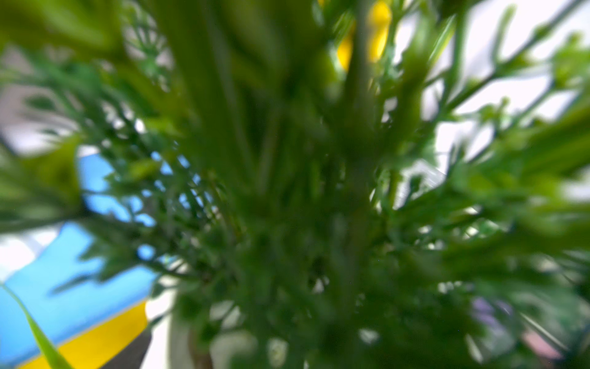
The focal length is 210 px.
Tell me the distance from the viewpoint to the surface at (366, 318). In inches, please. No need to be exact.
3
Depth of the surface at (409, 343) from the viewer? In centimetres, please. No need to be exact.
6
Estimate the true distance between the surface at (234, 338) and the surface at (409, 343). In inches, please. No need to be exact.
2
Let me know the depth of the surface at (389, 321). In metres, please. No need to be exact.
0.07
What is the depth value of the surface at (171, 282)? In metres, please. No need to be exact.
0.07
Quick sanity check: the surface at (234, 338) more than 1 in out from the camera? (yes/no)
yes
